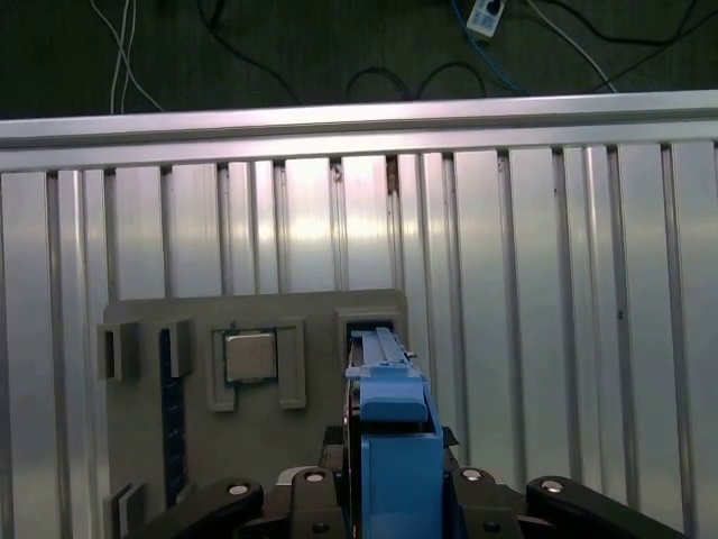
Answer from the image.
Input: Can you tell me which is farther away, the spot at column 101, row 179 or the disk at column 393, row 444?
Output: The spot at column 101, row 179 is more distant.
